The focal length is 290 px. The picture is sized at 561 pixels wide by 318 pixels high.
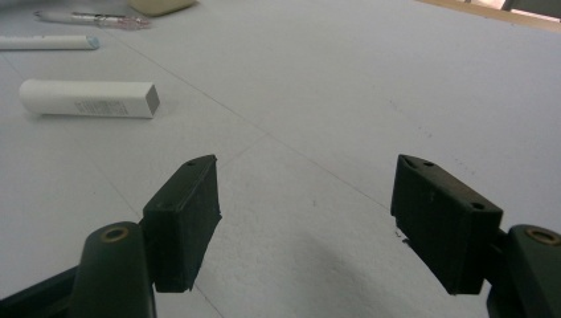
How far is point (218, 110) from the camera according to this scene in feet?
0.70

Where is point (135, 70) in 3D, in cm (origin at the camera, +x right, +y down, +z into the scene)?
(-12.8, -7.8, 25.4)

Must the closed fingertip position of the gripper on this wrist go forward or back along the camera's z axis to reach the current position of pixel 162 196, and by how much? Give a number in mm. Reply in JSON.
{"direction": "back", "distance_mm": 40}

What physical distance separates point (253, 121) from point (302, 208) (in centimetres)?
7.8

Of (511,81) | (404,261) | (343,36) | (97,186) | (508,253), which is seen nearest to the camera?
(508,253)

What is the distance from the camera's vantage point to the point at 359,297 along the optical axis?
0.12 metres

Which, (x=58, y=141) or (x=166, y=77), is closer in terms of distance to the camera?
(x=58, y=141)

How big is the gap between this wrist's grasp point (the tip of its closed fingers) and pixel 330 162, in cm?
6.8

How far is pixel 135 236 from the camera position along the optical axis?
2.52 inches

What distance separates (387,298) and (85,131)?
0.21 metres

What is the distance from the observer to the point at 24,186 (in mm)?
168

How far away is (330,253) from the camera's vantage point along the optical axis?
137 millimetres

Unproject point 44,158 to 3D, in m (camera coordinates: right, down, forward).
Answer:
(-0.151, 0.000, 0.183)

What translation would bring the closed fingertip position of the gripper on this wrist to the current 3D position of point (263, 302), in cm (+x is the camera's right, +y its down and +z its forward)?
(-1.6, 5.5, 1.1)

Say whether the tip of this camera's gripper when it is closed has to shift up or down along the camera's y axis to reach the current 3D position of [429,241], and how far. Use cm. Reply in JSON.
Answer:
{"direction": "down", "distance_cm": 1.7}

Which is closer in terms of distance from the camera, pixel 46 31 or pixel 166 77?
pixel 166 77

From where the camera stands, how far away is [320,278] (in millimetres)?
129

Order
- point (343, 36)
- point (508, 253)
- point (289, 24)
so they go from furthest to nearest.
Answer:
point (289, 24), point (343, 36), point (508, 253)

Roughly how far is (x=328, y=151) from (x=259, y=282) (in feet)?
0.29

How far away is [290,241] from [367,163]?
70 mm

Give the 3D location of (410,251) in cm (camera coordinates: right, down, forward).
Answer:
(6.3, 4.4, 13.7)

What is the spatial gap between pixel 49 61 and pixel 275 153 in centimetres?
24.5

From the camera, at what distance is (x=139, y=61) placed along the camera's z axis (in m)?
0.26

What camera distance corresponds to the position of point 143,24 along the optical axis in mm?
320

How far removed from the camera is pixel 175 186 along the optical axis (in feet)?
0.25

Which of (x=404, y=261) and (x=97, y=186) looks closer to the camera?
(x=404, y=261)

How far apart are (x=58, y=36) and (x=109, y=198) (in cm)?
22.0
